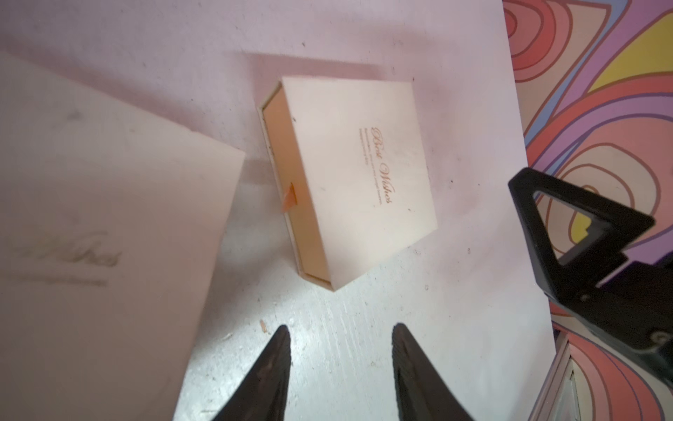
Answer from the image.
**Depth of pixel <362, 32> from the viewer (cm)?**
17.6 cm

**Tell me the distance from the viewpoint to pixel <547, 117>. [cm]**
37.5 cm

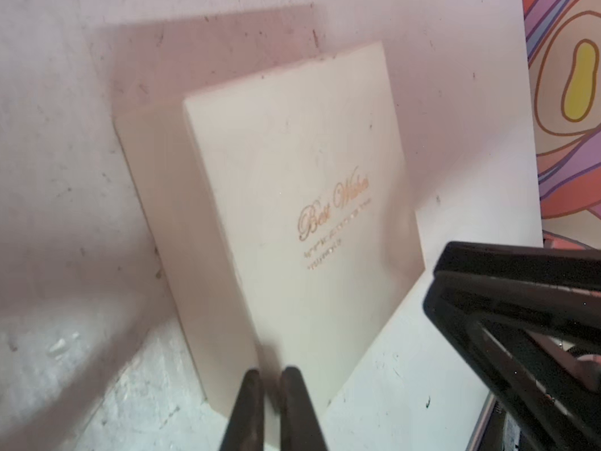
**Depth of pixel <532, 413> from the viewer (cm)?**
13.1 cm

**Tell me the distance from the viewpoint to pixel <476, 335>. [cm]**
13.4 cm

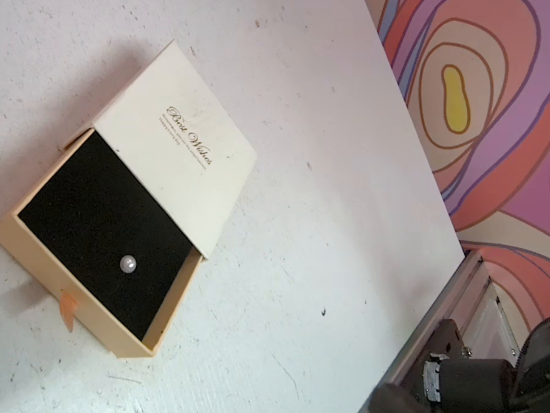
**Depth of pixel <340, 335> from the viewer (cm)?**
36.9 cm

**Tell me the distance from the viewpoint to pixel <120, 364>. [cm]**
20.1 cm

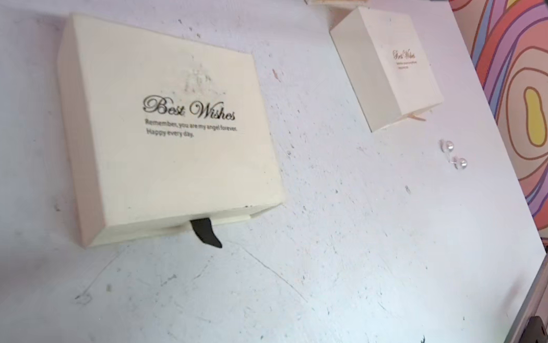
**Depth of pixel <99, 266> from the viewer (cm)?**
16.5 cm

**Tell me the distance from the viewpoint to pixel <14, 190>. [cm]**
16.1 cm

